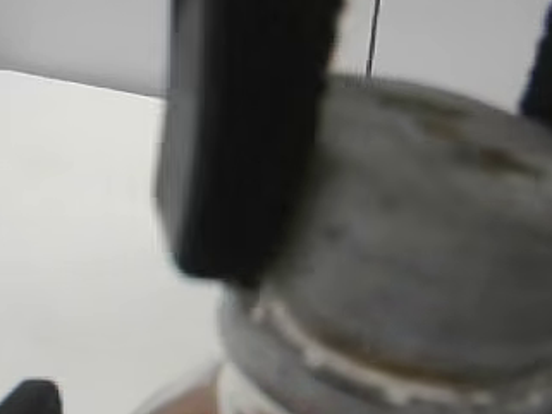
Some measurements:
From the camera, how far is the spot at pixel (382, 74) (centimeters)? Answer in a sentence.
In camera coordinates, the spot at pixel (382, 74) has a depth of 67.1 cm.

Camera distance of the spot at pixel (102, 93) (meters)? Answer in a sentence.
The camera sees the spot at pixel (102, 93) at a depth of 0.707 m.

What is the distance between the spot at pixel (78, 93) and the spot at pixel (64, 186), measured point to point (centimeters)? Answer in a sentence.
Going straight from the spot at pixel (78, 93) to the spot at pixel (64, 186) covers 18.0 cm.

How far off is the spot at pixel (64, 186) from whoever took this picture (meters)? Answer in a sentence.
In camera coordinates, the spot at pixel (64, 186) has a depth of 0.545 m.

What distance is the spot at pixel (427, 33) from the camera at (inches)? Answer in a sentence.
The range from the camera to the spot at pixel (427, 33) is 25.4 in.

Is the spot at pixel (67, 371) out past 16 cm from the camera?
Yes.

